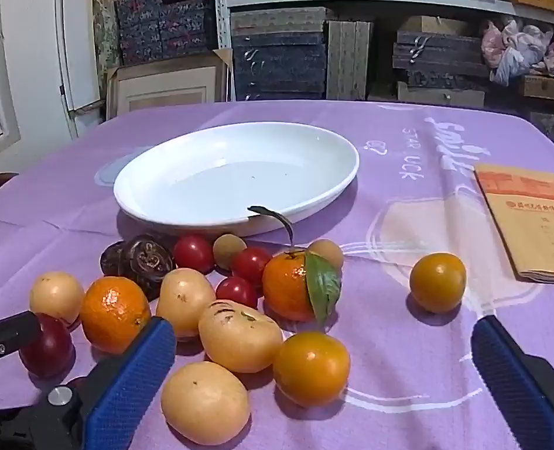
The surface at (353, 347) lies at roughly 20.0 cm from the camera.
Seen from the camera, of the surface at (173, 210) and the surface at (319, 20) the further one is the surface at (319, 20).
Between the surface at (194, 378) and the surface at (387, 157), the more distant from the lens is the surface at (387, 157).
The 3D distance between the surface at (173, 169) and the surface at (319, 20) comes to 113.0 cm.
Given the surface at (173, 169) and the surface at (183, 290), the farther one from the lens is the surface at (173, 169).
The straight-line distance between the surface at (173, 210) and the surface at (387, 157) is 26.7 cm.
